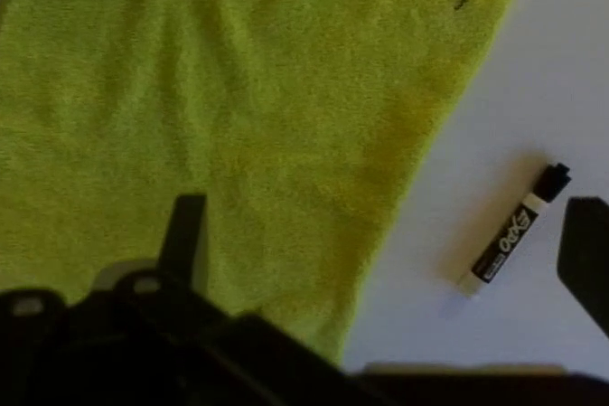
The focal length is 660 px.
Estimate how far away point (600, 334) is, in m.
0.537
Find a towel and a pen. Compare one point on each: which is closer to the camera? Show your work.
Towel: pixel (239, 61), depth: about 43.5 cm
Pen: pixel (506, 240), depth: about 49.3 cm
Comparison: 43.5 < 49.3
Closer to the camera: towel
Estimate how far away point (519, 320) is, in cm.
52.7
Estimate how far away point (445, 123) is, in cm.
46.4
